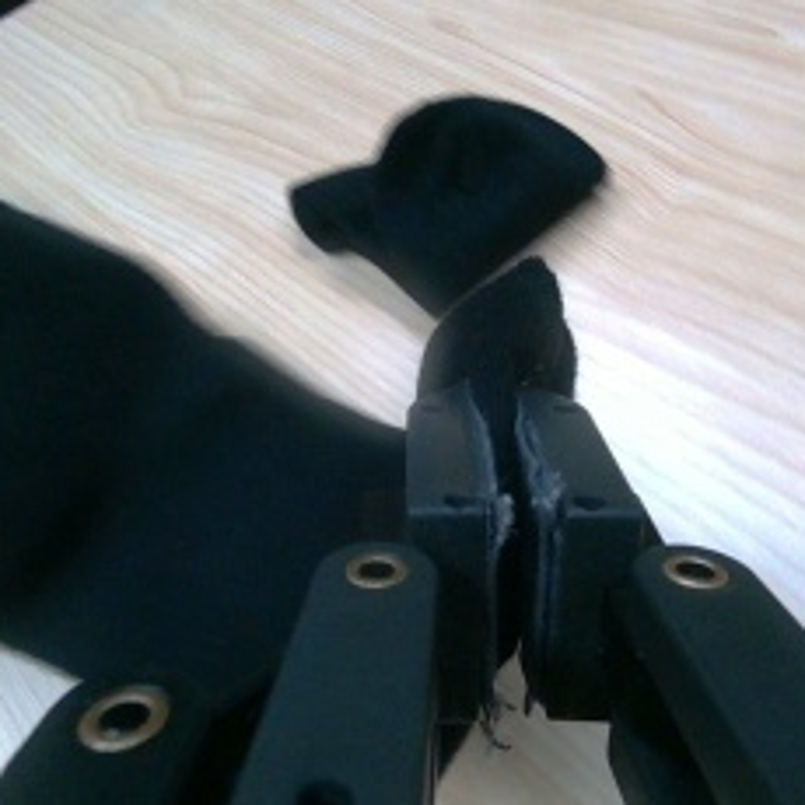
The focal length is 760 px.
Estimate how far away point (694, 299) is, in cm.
23.8
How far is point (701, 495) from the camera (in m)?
0.201
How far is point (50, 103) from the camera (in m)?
0.397
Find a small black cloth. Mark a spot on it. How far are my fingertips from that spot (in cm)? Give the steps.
Where the fingertips would meet: pixel (475, 463), depth ≈ 11.2 cm
Small black cloth: pixel (484, 169), depth ≈ 24.8 cm
Forward = object depth − fingertip depth = 24.8 − 11.2 = 13.6 cm
Right of the fingertips ≈ 1.4 cm
Down from the fingertips ≈ -8.8 cm
Distance = √(forward² + right² + down²) = √(13.6² + 1.4² + (-8.8)²) = 16.3 cm
